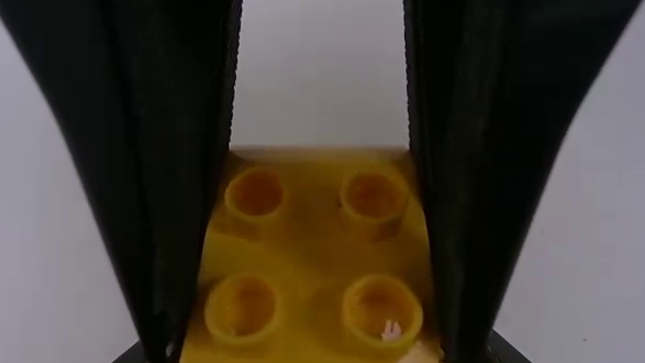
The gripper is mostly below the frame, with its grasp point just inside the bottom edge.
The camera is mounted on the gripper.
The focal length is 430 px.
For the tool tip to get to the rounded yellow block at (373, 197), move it 10 mm right, 41 mm up and 8 mm back.
